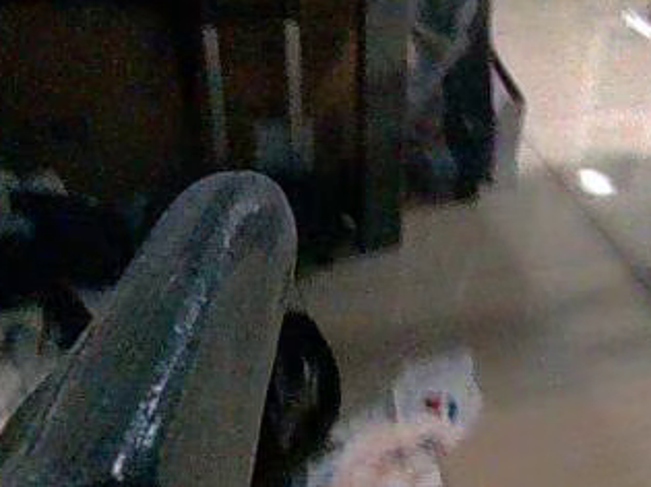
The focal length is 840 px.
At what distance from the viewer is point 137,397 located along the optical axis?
0.066 m

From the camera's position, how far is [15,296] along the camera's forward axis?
0.923m

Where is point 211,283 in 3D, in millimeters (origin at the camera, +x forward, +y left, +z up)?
(78, 10, -4)

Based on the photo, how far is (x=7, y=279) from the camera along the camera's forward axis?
94.4 cm

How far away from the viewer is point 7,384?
86.2 cm

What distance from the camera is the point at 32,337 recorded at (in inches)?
35.14

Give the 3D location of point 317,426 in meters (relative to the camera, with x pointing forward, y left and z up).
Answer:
(0.980, 0.007, -0.207)

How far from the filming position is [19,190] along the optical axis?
3.490 ft

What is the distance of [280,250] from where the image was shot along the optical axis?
0.337ft

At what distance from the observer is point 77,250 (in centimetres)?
99.7

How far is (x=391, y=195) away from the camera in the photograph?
135.3 centimetres
